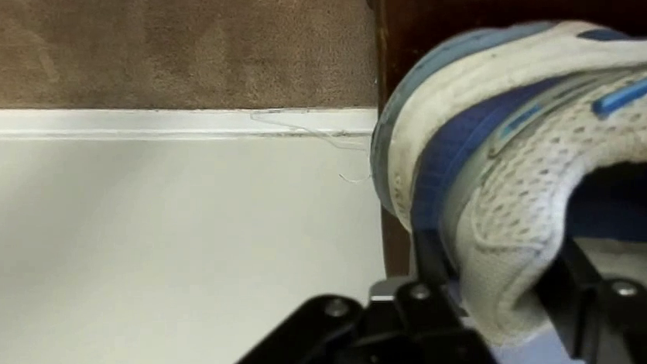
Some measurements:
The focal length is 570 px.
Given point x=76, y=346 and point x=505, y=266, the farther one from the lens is point x=76, y=346.
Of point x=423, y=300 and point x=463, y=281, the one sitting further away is point x=463, y=281.
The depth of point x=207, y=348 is 25.2 inches.
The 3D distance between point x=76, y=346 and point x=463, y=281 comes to 23.9 inches.
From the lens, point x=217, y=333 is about 26.0 inches away.
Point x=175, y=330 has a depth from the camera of 26.4 inches.
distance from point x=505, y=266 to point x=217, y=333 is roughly 22.0 inches
